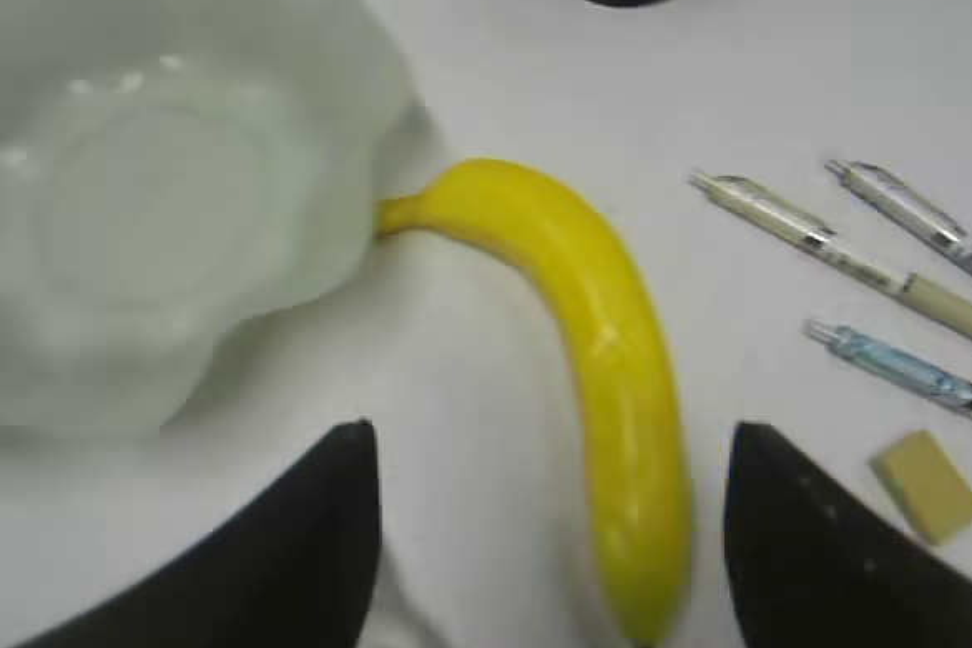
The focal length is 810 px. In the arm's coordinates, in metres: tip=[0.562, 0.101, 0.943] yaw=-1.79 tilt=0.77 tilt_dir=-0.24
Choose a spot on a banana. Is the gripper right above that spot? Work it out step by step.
Banana: pixel (589, 328)
Spot straight below the gripper: (532, 552)
Error right in the image ~ 0.019 m
Error up in the image ~ 0.069 m
Image right, in the arm's axes = (cos(yaw), sin(yaw)) = (cos(-1.79), sin(-1.79)) = (-0.217, -0.976)
Image up, in the arm's axes = (-sin(yaw), cos(yaw)) = (0.976, -0.217)
Move = error right * image right + error up * image up = 0.019 * (-0.217, -0.976) + 0.069 * (0.976, -0.217) = (0.063, -0.034) m
New position = tip + move = (0.562, 0.101) + (0.063, -0.034) = (0.625, 0.067) m
Length of the move = sqrt(0.063**2 + (-0.034)**2) = 0.072 m
Lined up (within 0.02 m)? 0.072 >= 0.02, so no
